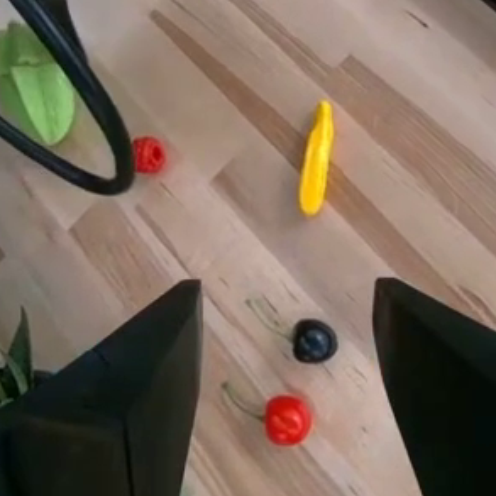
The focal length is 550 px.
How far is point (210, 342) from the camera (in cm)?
32.2
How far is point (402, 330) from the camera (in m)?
0.088
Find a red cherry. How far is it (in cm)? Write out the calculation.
Pixel: (286, 408)
Edges: (264, 420), (312, 420)
Span in pixels = 312 - 264 = 48 px
Real span ~ 2.5 cm
Depth = focal length * real span / span in pixels = 550 * 2.5 / 48 = 28.6 cm
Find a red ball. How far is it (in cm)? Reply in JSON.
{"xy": [148, 144], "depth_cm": 32.9}
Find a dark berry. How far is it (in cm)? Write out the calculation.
Pixel: (312, 334)
Edges: (293, 341), (337, 341)
Span in pixels = 337 - 293 = 44 px
Real span ~ 2.3 cm
Depth = focal length * real span / span in pixels = 550 * 2.3 / 44 = 28.8 cm
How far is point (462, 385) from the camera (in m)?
0.071
